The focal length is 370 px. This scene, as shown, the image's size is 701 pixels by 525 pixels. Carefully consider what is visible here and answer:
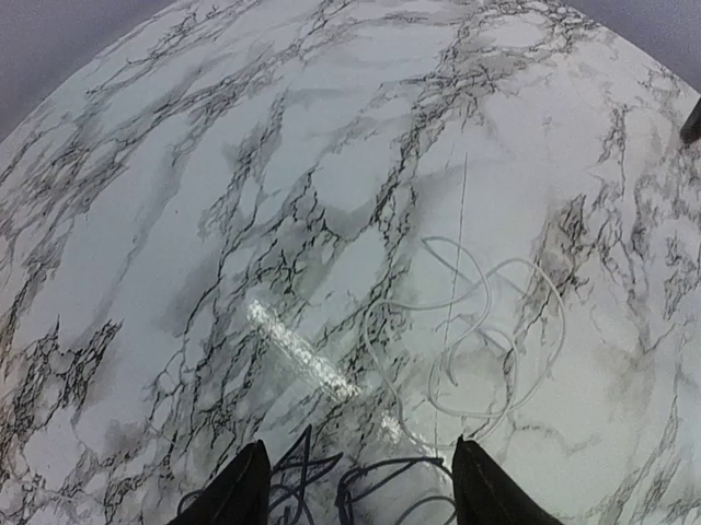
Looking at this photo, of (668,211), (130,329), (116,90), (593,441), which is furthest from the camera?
(116,90)

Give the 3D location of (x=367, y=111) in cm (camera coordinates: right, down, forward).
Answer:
(0.7, -11.1, 24.2)

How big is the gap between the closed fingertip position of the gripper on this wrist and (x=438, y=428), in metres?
0.086

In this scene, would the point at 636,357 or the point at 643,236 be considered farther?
the point at 643,236

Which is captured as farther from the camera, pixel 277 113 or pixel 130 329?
pixel 277 113

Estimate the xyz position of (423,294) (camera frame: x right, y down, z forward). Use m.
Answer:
(0.035, 0.013, 0.192)

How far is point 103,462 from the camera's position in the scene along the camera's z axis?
15.7 cm

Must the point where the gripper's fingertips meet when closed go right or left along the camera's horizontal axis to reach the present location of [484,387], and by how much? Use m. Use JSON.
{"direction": "right", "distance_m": 0.063}

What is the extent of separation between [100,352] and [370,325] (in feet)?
0.532

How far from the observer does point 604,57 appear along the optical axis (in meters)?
0.282

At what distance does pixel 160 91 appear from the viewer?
0.263 m

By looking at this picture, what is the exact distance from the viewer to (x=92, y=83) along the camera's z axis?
28.1 cm

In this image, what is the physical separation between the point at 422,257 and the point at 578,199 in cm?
12.0

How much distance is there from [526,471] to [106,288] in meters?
0.263

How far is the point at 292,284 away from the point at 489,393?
0.117m

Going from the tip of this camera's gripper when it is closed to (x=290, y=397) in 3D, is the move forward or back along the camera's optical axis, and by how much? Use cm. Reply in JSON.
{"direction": "forward", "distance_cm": 8.0}

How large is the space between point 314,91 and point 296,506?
267mm

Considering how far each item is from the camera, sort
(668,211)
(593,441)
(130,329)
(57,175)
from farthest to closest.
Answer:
(57,175) > (668,211) > (130,329) > (593,441)

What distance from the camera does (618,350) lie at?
0.576ft

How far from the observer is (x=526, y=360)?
17.7cm

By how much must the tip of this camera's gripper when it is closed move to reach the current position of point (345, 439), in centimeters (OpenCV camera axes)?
(-0.7, 2.8, 7.2)

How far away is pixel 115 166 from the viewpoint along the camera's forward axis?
0.765ft

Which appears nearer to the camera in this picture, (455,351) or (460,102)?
(455,351)

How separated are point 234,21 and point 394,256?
0.300 metres

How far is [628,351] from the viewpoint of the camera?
6.90 inches

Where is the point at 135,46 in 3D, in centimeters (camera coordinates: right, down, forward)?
(-24.0, -24.2, 30.0)

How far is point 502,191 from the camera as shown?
216 mm
